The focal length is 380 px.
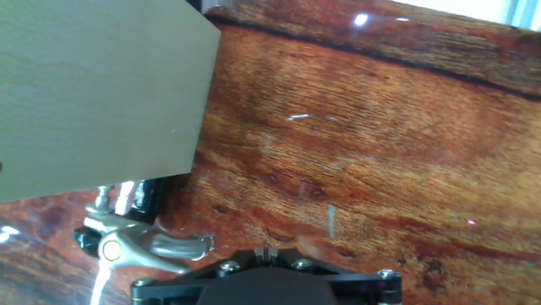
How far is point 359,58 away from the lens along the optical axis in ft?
1.34

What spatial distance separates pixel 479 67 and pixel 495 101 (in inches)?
1.46

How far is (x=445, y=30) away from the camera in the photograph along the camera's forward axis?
0.39 m

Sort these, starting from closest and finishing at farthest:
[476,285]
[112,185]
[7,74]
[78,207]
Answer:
1. [7,74]
2. [112,185]
3. [476,285]
4. [78,207]

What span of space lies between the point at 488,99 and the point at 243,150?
25.8 centimetres

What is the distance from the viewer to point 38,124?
0.718 feet

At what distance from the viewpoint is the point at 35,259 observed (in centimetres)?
49.5

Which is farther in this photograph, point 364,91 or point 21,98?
point 364,91

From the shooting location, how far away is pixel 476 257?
0.38 m

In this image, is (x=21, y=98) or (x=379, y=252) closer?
(x=21, y=98)

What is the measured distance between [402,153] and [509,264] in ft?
0.48

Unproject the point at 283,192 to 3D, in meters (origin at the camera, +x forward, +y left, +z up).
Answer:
(0.425, -0.012, -0.049)

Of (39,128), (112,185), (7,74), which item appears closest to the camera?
(7,74)

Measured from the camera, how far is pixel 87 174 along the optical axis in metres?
0.27

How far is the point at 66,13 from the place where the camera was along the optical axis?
0.22m

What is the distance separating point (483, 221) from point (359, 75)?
19.2cm

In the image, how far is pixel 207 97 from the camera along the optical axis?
0.45 m

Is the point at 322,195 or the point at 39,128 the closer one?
the point at 39,128

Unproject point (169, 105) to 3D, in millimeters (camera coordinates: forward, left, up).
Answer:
(363, 98, 41)

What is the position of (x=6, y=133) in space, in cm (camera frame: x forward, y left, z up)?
(20.0, 13.9, 0.8)

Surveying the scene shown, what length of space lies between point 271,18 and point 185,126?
0.508 ft

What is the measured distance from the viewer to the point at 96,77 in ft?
0.84

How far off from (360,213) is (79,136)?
0.28 m
